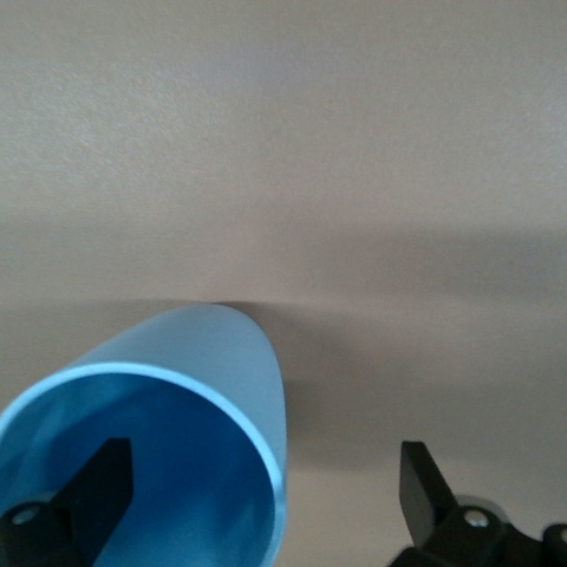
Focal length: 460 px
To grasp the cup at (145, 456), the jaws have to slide left.
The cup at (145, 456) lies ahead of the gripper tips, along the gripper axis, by 13 mm.
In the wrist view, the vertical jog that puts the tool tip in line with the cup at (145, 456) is 9 mm down.
